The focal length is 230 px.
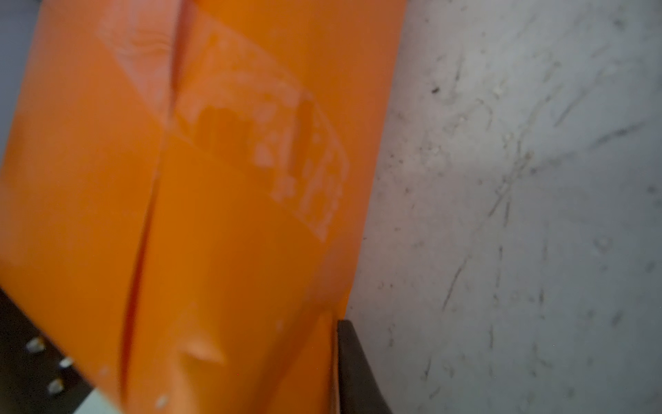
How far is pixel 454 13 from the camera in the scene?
100mm

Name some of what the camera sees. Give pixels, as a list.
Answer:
- paper (214, 251)

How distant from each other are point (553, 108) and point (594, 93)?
1.1 centimetres

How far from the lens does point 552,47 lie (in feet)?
0.28

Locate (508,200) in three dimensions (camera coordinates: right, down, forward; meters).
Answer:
(0.066, 0.000, 0.085)

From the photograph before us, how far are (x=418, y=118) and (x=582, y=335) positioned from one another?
0.289ft

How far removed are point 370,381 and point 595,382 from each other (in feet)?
0.23

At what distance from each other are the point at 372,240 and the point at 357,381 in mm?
52

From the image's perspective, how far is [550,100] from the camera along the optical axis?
3.25 inches

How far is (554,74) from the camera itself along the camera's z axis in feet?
0.27

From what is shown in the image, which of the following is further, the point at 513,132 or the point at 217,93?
the point at 513,132

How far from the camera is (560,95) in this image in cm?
8.2

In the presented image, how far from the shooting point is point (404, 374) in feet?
0.31

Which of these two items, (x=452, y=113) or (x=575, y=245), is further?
(x=452, y=113)

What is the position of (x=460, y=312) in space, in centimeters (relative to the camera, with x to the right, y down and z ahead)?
(5.0, 3.9, 8.8)

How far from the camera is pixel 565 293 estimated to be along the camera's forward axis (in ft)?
0.25

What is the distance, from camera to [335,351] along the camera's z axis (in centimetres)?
8.1
